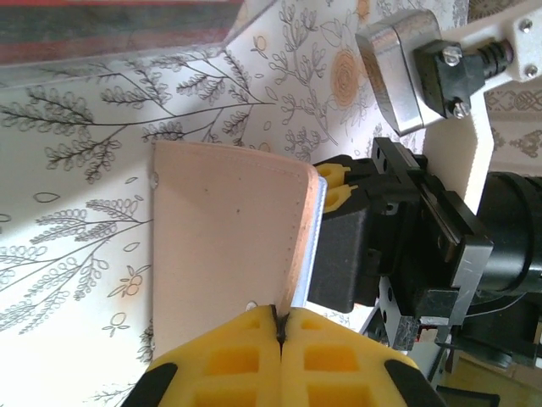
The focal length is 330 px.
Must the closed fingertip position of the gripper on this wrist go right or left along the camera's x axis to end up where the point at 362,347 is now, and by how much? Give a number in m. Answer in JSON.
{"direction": "right", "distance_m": 0.017}

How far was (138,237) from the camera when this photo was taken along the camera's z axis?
0.14 meters

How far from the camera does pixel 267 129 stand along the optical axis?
18.4cm

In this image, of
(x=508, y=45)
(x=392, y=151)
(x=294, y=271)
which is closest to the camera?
(x=294, y=271)

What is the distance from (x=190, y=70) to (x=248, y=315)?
0.11 meters

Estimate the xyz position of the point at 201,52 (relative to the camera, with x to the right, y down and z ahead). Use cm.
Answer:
(-3.2, -6.5, 14.2)

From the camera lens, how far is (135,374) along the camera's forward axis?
0.15m

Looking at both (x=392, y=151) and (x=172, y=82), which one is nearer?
(x=172, y=82)

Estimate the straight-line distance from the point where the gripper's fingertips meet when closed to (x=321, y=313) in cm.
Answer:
19.5

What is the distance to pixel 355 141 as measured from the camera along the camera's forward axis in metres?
0.27

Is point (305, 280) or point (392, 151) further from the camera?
point (392, 151)

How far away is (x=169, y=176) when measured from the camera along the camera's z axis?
0.415ft

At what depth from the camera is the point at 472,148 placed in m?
0.13

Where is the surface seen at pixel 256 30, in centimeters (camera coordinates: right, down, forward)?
(-0.9, -8.6, 16.4)

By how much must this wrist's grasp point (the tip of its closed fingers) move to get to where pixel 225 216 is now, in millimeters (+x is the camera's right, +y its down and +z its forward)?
(-17, -30, 12)

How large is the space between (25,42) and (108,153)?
4.3 cm

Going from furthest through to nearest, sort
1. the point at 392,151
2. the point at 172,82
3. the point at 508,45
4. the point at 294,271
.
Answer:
the point at 392,151 → the point at 172,82 → the point at 508,45 → the point at 294,271

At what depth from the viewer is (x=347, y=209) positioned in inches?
5.28

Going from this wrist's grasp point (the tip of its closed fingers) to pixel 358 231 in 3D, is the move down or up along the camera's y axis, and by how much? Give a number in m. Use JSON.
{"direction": "up", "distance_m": 0.023}

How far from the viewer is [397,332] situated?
142 mm

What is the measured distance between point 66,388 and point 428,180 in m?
0.17

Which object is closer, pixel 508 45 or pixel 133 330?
pixel 508 45

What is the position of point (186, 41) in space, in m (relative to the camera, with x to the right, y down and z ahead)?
(-0.036, -0.067, 0.136)

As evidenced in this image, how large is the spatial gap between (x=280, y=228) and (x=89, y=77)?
0.276 feet

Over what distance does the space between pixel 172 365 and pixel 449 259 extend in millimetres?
100

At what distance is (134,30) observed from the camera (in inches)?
4.26

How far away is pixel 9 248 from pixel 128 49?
77mm
